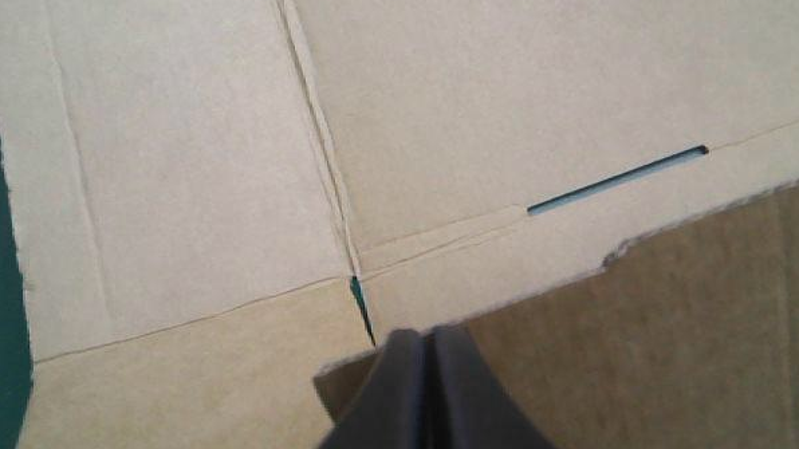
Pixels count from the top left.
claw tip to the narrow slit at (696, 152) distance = 0.129 metres
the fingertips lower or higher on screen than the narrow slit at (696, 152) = lower
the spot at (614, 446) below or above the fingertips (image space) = below
